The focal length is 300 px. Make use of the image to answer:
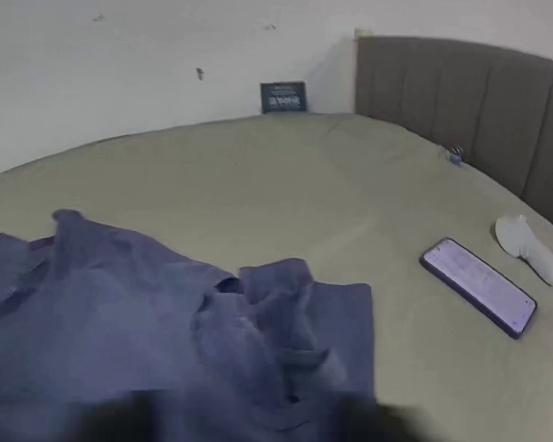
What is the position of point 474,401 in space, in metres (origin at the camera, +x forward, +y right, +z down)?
(0.200, 0.186, 0.153)

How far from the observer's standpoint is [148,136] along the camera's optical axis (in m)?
0.945

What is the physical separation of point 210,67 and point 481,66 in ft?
2.859

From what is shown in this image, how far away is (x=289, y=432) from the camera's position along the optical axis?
0.591 ft

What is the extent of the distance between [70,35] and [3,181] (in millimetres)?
575

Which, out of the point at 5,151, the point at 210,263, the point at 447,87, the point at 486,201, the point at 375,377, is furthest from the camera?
the point at 5,151

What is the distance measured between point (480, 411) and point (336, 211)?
0.328 m

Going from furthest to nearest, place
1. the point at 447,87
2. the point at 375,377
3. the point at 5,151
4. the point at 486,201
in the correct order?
the point at 5,151
the point at 447,87
the point at 486,201
the point at 375,377

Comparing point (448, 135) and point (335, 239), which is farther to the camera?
point (448, 135)

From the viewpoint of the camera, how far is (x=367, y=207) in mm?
460

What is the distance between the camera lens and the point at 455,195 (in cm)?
48.6

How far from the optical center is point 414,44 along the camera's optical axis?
709mm

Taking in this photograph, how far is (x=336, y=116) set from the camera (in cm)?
104.1

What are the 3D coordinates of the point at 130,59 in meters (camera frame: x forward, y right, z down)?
(0.908, -0.505, -0.602)

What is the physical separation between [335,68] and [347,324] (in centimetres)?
111.6

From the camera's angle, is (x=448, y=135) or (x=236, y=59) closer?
(x=448, y=135)

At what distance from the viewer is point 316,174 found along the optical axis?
1.855ft

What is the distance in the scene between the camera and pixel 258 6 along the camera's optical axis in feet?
3.061

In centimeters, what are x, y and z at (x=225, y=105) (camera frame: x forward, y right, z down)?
(109.3, -18.6, -44.8)

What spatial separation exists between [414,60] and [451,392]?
823mm

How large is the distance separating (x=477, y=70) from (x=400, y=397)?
2.171 feet

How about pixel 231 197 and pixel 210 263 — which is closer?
pixel 210 263

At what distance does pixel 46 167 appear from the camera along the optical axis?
2.543 feet
